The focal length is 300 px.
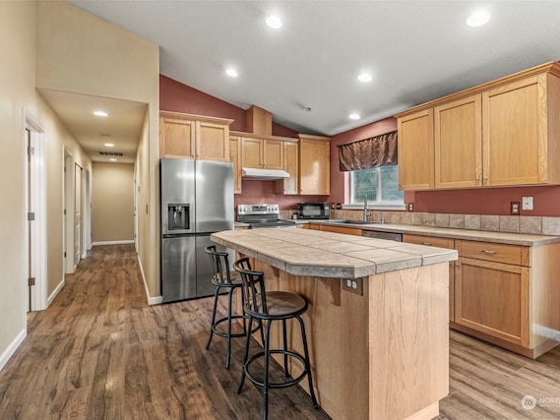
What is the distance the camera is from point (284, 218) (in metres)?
5.36

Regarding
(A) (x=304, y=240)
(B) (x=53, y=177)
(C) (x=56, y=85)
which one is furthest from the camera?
(B) (x=53, y=177)

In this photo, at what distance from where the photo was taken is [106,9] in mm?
3114

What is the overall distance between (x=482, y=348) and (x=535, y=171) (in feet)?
4.93

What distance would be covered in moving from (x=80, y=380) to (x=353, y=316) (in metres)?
1.93

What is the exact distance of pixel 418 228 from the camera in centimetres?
330

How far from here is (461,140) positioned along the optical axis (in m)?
2.97

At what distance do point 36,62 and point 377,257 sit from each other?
3.74 m

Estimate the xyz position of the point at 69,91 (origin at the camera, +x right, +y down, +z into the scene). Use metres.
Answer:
(-2.22, -1.24, 3.17)

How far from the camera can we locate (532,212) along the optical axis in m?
2.74

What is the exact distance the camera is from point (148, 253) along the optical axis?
4012 millimetres

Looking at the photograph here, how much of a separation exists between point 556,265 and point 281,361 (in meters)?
2.36

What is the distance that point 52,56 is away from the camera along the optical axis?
3.10m

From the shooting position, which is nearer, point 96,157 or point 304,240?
point 304,240

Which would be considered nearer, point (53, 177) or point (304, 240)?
point (304, 240)

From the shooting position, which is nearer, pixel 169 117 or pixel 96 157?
pixel 169 117

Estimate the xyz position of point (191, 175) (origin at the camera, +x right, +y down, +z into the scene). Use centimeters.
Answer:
(-110, -43, 375)

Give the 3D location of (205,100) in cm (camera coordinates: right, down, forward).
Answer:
(-120, -174, 481)

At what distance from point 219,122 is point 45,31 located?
6.63ft

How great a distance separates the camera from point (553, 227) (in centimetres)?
259

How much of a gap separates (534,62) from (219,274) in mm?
3228

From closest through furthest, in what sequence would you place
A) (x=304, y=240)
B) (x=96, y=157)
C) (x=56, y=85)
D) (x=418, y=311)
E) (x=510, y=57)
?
(x=418, y=311), (x=304, y=240), (x=510, y=57), (x=56, y=85), (x=96, y=157)

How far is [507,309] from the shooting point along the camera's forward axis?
237 centimetres
